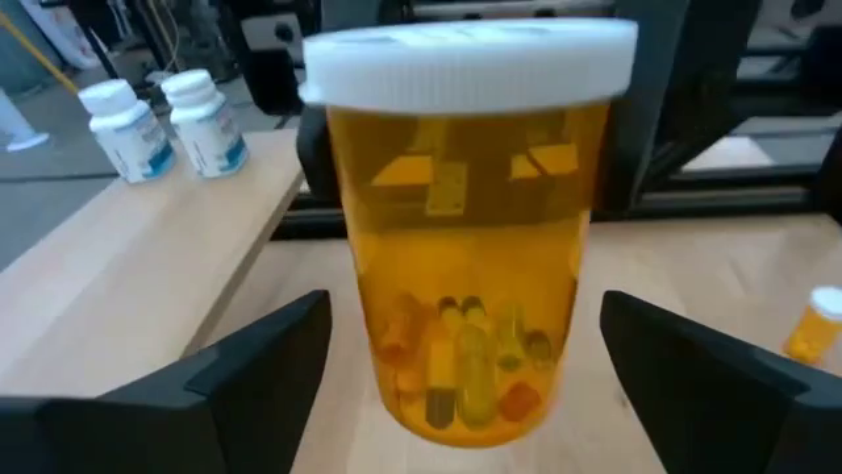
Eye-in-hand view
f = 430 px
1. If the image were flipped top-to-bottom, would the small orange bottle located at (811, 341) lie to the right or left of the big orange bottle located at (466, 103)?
right
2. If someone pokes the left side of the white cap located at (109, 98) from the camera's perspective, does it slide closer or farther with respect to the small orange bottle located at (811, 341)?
closer
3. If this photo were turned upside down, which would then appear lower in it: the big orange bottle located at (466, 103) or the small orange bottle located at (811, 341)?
the big orange bottle
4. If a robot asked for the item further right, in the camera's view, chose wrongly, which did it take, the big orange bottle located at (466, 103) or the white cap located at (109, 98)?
the white cap
